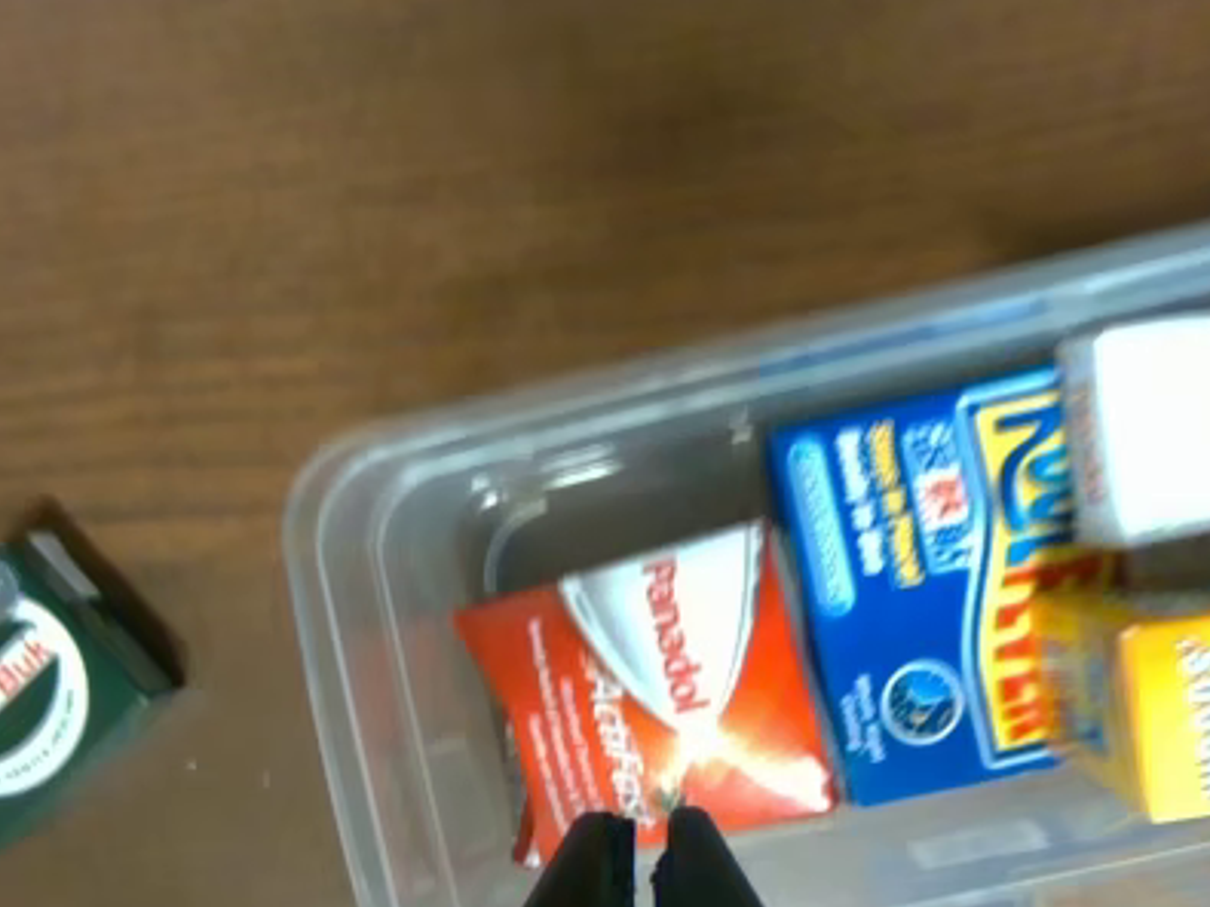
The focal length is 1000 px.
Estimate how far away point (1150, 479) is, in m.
0.227
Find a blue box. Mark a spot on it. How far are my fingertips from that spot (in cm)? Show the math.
Where the fingertips would meet: pixel (609, 857), depth ≈ 9.5 cm
Blue box: pixel (923, 479), depth ≈ 25.3 cm
Forward = object depth − fingertip depth = 25.3 − 9.5 = 15.8 cm
Right of the fingertips ≈ 7.8 cm
Down from the fingertips ≈ -4.0 cm
Total distance = √(forward² + right² + down²) = √(15.8² + 7.8² + (-4.0)²) = 18.1 cm
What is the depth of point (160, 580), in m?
0.297
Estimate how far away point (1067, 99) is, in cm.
28.6
